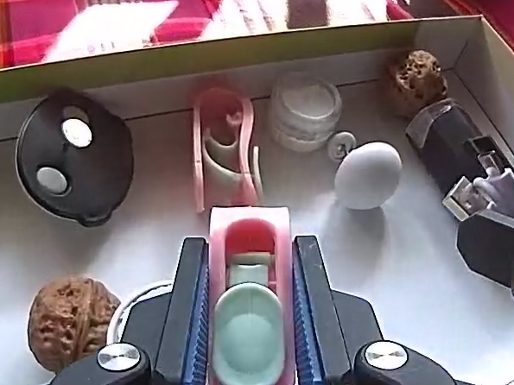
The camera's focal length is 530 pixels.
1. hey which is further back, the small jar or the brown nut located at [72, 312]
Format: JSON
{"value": "small jar"}
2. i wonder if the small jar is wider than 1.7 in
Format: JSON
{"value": false}
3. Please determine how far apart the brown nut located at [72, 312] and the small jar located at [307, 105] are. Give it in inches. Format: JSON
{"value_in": 4.4}
